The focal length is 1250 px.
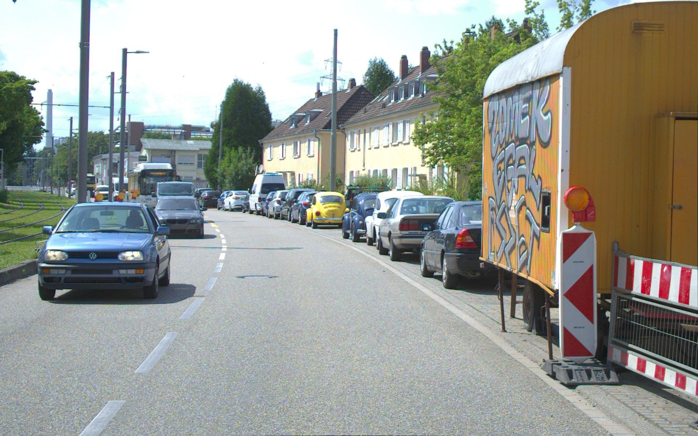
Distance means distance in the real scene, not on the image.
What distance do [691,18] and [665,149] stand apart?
1.08m

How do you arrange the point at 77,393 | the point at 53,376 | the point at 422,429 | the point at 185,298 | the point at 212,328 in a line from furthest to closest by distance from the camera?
the point at 185,298 → the point at 212,328 → the point at 53,376 → the point at 77,393 → the point at 422,429

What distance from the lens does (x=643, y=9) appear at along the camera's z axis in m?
10.1

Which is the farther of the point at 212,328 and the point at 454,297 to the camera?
the point at 454,297

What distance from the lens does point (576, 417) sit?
8611mm

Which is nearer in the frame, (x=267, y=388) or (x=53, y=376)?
(x=267, y=388)

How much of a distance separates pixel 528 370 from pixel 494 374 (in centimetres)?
42

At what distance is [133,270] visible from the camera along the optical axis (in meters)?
17.7

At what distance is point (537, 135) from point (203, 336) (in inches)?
160

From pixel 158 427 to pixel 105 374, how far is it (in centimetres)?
238

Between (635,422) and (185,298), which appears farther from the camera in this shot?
(185,298)

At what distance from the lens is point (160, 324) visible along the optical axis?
14163mm

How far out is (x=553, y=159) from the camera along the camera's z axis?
10616 millimetres

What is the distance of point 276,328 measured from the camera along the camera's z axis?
13.9 meters

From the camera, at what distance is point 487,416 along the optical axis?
341 inches

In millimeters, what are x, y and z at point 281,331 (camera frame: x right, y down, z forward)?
(-711, 1272, 13532)

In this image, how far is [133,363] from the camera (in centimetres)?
1086

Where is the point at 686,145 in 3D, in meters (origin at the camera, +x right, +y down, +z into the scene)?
(2.68, -0.54, 9.85)

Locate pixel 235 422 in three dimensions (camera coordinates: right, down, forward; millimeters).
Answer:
(-742, 1376, 8273)

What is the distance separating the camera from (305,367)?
10850 millimetres

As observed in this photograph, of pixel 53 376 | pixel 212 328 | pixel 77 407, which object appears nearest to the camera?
pixel 77 407

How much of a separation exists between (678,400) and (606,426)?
1231mm

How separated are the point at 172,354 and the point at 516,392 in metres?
3.64
